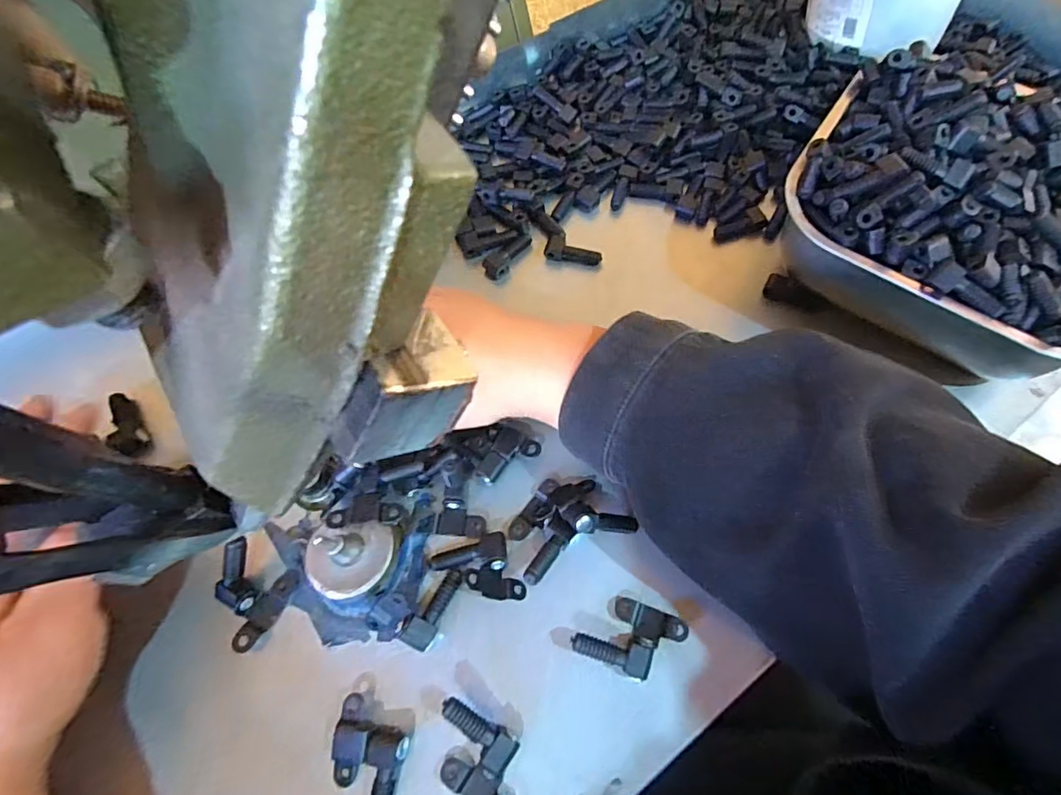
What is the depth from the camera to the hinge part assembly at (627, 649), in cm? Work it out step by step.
Edge pixels: (569, 647), (689, 628)
Physical span across the view ≈ 5.5 cm
Apparent span = √((689 − 569)² + (647 − 628)²) = 121 px
Focal length ≈ 530 px
Depth = focal length × physical span / apparent span = 530 × 5.5 / 121 = 24.1 cm
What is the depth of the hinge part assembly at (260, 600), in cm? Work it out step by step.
Edge pixels: (291, 569), (237, 653)
Physical span across the view ≈ 4.5 cm
Apparent span = √((291 − 237)² + (653 − 569)²) = 100 px
Depth = focal length × physical span / apparent span = 530 × 4.5 / 100 = 23.9 cm
